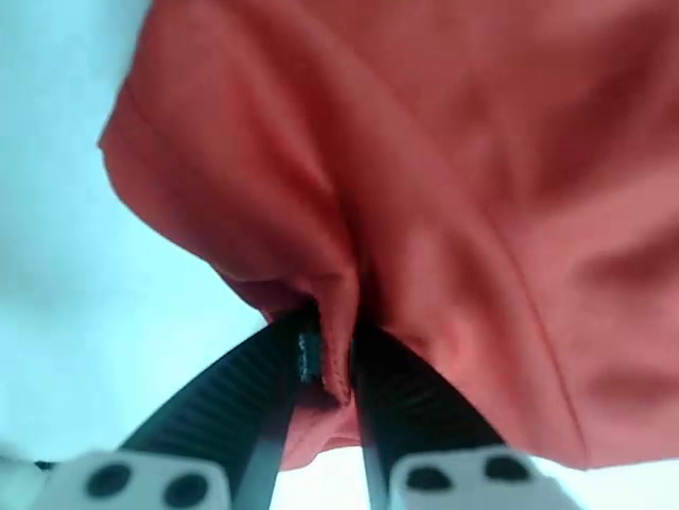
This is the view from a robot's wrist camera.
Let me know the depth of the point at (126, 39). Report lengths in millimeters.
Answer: 89
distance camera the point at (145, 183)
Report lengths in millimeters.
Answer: 103
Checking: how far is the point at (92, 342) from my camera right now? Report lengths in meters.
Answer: 0.124
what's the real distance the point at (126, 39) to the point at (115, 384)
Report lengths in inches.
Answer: 3.5
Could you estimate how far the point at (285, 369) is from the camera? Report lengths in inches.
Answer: 4.1
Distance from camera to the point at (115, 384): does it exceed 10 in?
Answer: no
